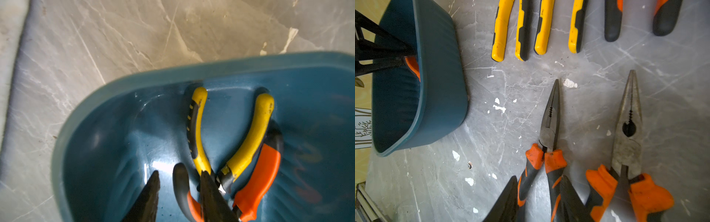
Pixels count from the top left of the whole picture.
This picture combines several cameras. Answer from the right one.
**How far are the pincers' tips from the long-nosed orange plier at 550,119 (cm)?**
5.6 centimetres

